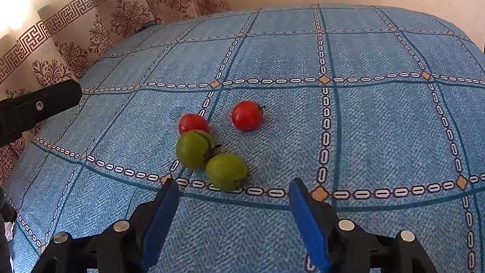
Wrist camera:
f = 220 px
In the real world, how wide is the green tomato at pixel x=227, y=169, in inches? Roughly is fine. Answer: About 1 in, judging by the image.
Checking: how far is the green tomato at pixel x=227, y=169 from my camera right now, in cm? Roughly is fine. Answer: The green tomato at pixel x=227, y=169 sits about 15 cm away.
